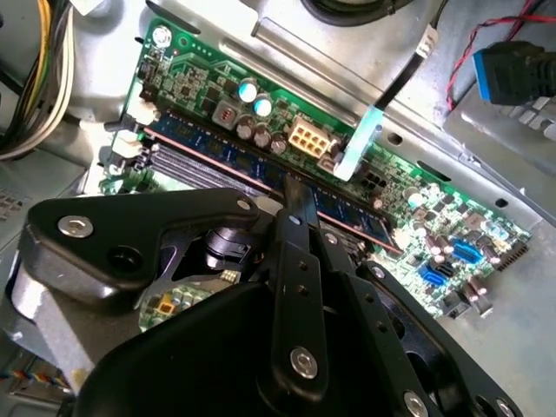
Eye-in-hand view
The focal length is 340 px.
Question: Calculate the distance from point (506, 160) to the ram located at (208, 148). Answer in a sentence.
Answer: A straight line from point (506, 160) to the ram located at (208, 148) would be 12.4 centimetres long.

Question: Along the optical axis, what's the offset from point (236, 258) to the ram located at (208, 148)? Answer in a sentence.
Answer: Relative to the camera, the ram located at (208, 148) is deeper than point (236, 258) by 4.3 centimetres.

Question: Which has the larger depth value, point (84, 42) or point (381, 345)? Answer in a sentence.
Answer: Of point (84, 42) and point (381, 345), the more distant from the viewpoint is point (84, 42).

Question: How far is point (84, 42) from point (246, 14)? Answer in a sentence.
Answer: distance from point (84, 42) to point (246, 14) is roughly 7.7 centimetres

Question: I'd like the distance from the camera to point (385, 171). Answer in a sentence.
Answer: Point (385, 171) lies at roughly 18.6 centimetres from the camera.

